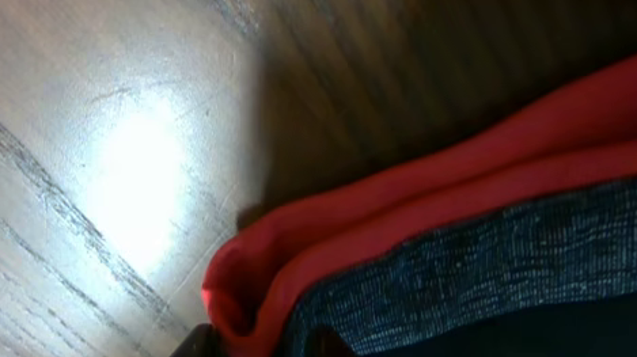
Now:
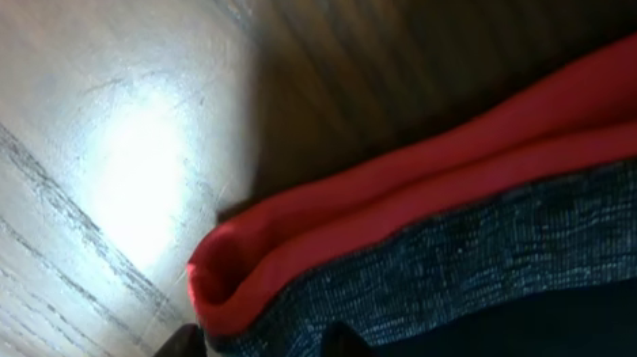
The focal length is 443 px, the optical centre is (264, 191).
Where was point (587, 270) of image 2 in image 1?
[583, 285]
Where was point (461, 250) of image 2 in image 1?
[459, 264]
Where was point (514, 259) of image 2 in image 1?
[511, 274]
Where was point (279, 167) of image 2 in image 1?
[281, 178]
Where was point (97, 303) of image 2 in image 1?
[97, 308]
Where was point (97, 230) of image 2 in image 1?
[99, 236]
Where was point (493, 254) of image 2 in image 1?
[491, 268]
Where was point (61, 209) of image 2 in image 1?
[65, 215]
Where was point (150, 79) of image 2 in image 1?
[157, 89]
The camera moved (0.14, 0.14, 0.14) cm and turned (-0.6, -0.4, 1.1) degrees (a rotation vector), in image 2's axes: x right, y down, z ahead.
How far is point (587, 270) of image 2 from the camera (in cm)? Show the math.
In image 1: (583, 285)
Lens distortion: small
With the camera's turn undone = (583, 285) rotated by (0.6, 0.4, -1.1) degrees = (589, 274)
Shift in y = 274 − 270 = 4 px, too small to triangulate
Depth ≈ 10.5 cm
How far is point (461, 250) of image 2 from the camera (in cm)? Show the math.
In image 1: (459, 264)
Lens distortion: small
With the camera's turn undone = (459, 264) rotated by (0.6, 0.4, -1.1) degrees = (464, 256)
Shift in y = 256 − 250 = 6 px, too small to triangulate
Depth ≈ 10.1 cm
